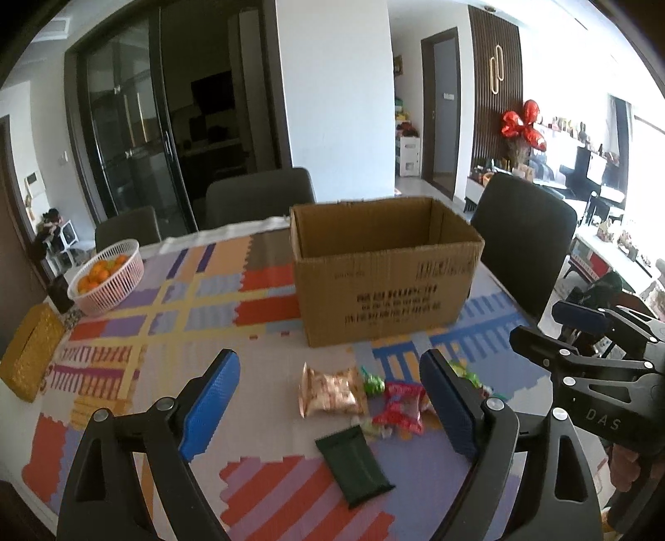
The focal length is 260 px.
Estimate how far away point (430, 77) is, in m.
2.369
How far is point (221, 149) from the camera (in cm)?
273.9
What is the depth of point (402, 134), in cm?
308.5
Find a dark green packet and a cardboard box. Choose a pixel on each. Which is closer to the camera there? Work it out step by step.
Dark green packet: at (352, 462), depth ≈ 21.8 cm
Cardboard box: at (384, 267), depth ≈ 26.9 cm
Comparison: 21.8 < 26.9
Answer: dark green packet
